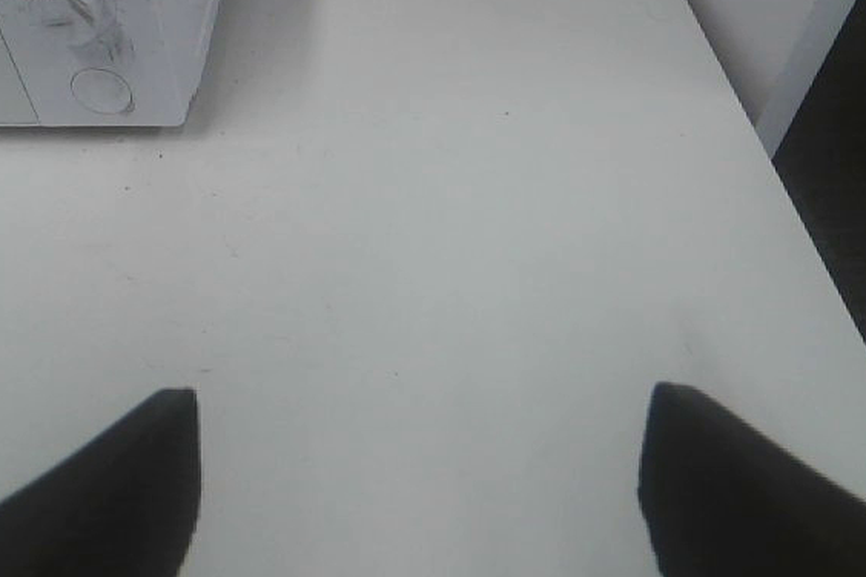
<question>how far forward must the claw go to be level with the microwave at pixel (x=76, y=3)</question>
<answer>Approximately 0.344 m.</answer>
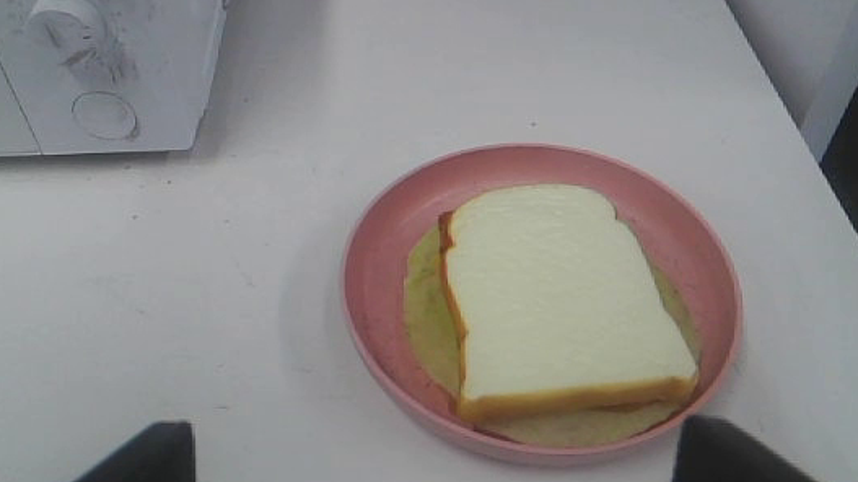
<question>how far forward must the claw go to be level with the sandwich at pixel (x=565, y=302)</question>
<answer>Approximately 0.254 m.</answer>
